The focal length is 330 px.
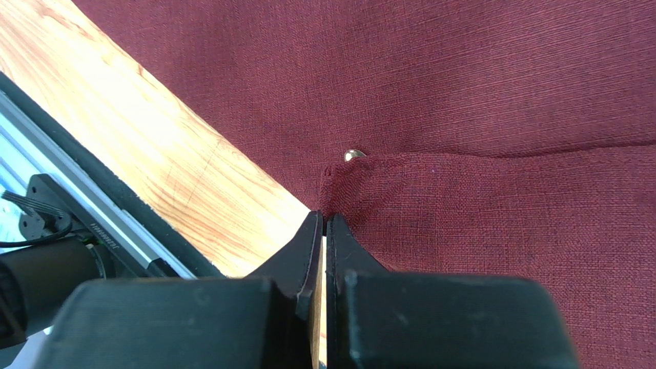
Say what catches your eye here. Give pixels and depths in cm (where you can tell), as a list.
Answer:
- utensil (354, 155)
- dark maroon napkin (462, 93): 16.1 cm

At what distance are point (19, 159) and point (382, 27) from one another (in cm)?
36.1

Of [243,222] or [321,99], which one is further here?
[243,222]

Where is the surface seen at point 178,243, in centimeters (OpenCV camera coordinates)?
(-11.4, 4.7, 25.6)

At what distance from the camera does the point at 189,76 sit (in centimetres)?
21.7

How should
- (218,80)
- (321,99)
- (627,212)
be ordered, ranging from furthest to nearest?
(218,80)
(321,99)
(627,212)

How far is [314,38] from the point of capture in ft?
0.61

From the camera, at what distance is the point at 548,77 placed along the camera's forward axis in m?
0.15

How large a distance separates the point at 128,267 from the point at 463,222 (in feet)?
0.83

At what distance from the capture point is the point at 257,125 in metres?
0.20

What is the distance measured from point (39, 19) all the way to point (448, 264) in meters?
0.38

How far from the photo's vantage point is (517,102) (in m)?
0.15

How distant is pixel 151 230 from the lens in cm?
26.7

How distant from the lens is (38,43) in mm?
286

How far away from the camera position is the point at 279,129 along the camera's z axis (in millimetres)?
200

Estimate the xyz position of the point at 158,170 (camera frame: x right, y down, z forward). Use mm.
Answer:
(-125, -9, 249)

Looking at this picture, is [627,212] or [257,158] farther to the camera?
[257,158]

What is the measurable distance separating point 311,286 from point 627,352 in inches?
6.32
